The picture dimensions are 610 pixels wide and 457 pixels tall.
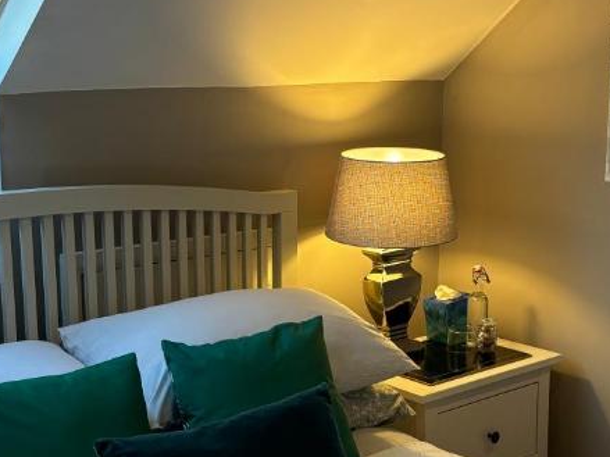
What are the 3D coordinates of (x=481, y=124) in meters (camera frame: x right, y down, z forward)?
(0.53, -0.31, 3.29)

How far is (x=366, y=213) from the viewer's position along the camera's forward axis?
2.87 m

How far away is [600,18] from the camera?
293cm

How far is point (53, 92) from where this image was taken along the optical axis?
8.49 ft

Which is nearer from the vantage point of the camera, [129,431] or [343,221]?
[129,431]

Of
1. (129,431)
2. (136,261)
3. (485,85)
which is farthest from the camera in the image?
(485,85)

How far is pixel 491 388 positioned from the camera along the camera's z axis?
9.52 ft

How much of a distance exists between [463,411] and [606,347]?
1.64 ft

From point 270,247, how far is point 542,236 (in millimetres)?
809

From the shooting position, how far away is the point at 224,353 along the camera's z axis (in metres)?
2.22

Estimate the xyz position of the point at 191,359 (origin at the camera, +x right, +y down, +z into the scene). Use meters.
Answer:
(-0.23, 0.26, 2.21)

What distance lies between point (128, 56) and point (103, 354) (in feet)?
2.40

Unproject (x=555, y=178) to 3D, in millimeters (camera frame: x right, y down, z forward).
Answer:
(716, -143, 3099)

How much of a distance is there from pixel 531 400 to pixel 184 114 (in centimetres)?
124

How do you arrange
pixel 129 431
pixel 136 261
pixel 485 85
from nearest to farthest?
pixel 129 431, pixel 136 261, pixel 485 85

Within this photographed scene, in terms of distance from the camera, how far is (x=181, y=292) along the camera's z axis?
110 inches

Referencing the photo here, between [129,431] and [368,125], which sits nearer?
[129,431]

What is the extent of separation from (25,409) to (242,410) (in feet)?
1.41

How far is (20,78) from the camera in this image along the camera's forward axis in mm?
2494

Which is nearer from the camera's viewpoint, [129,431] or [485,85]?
[129,431]

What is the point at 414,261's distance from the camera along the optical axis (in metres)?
3.42

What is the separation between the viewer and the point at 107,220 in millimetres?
2623

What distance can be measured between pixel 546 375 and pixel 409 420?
52cm
